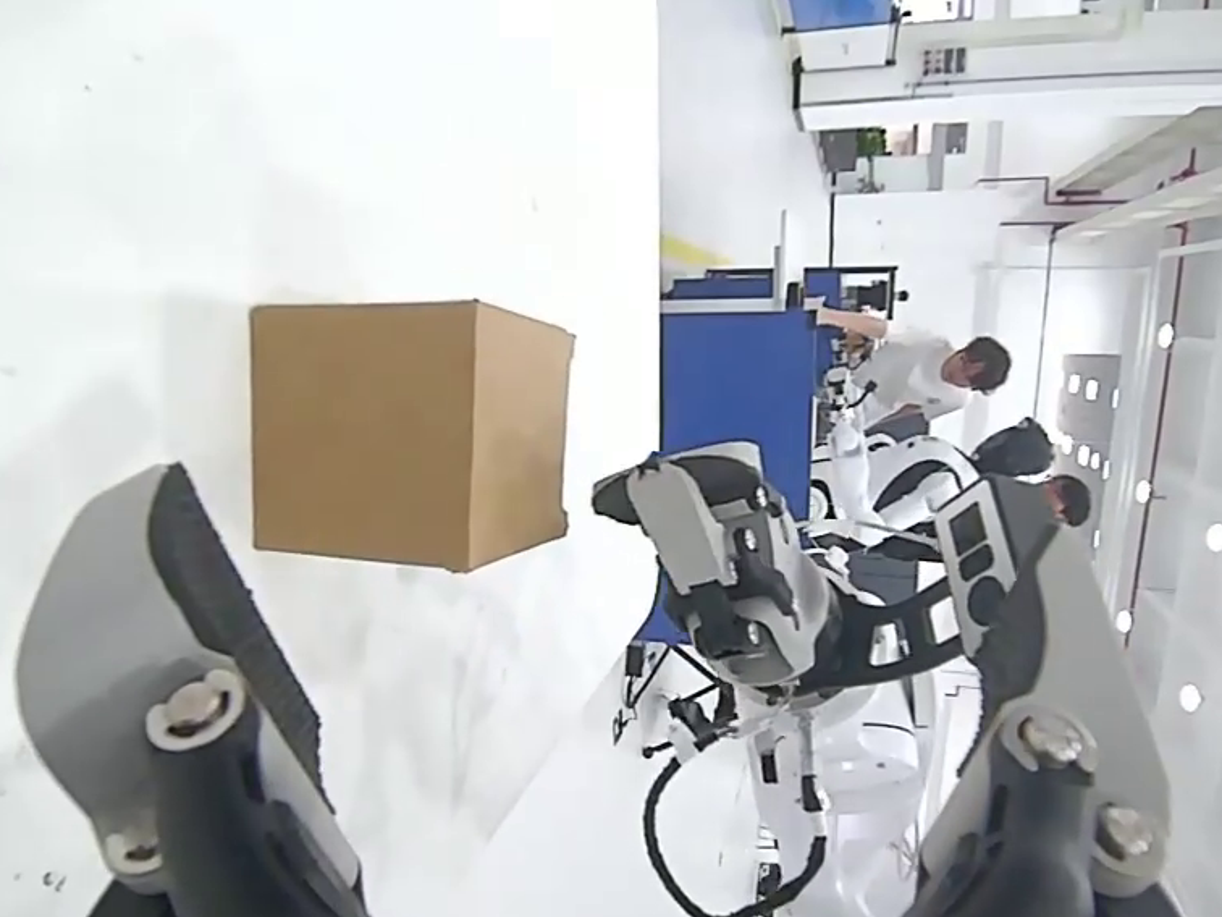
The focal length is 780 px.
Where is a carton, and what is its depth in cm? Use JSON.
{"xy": [404, 434], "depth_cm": 23.7}
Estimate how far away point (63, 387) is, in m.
0.188
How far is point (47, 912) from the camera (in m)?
0.189
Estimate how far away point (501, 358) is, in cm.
24.7
